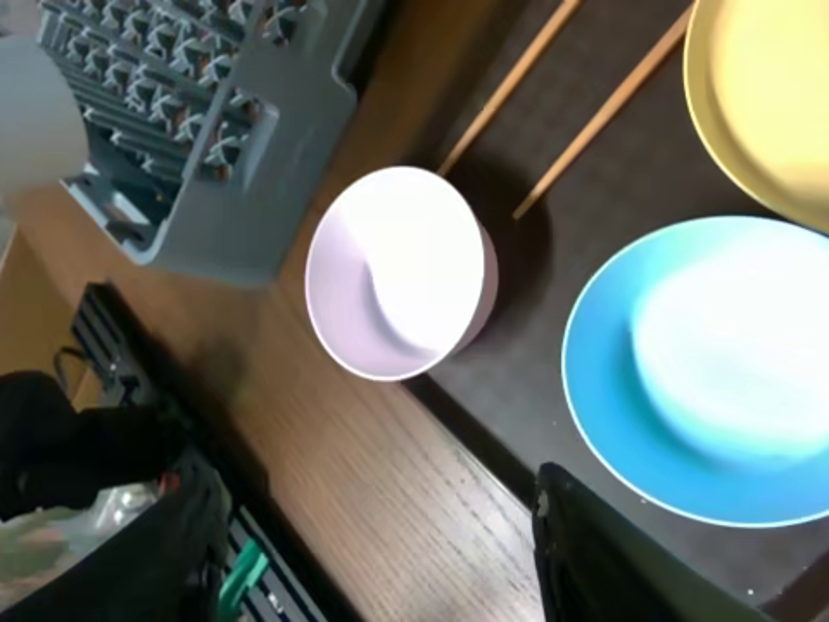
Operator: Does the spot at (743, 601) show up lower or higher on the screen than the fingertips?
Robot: lower
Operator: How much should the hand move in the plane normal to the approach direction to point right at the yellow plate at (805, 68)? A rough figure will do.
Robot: right by 19 cm / up by 7 cm
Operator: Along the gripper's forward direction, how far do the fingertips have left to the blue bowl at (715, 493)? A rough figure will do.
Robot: 11 cm
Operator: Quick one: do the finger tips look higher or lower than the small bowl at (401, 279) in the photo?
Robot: lower
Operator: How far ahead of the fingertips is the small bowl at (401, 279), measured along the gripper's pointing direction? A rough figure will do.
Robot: 26 cm
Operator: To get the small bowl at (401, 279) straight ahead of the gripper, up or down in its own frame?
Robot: down
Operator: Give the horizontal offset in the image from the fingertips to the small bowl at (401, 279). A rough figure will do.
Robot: right by 2 cm
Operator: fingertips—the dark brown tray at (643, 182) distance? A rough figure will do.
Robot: 25 cm
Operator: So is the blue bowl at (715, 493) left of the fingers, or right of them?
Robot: right
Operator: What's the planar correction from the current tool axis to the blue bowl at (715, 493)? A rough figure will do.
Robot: right by 14 cm / down by 9 cm
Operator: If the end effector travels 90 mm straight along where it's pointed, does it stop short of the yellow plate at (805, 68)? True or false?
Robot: true
